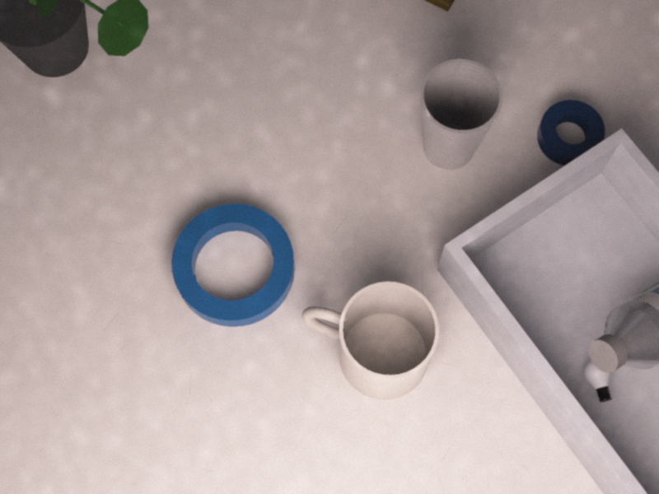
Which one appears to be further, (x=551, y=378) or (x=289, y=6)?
(x=289, y=6)

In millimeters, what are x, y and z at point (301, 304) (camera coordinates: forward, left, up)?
(991, 27, -54)

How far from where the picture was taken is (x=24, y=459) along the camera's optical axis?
0.947m

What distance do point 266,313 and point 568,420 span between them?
0.941 ft

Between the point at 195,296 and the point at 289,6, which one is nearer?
the point at 195,296

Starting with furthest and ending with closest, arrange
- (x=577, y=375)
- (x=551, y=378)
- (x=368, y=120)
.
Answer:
(x=368, y=120) > (x=577, y=375) > (x=551, y=378)

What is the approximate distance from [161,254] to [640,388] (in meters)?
0.463

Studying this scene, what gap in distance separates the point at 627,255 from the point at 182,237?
42.1 centimetres

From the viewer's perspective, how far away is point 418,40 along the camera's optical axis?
107.8 centimetres

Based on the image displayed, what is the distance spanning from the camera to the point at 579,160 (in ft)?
3.130

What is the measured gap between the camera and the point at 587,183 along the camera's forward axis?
102.4cm

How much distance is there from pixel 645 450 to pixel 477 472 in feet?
0.499

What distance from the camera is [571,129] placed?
3.430 feet

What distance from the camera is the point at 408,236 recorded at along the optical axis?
1.011 meters

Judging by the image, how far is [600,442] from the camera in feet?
2.869

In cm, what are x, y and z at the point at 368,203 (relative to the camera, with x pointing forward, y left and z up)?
(102.2, -3.8, 4.2)

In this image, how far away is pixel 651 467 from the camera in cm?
93.9

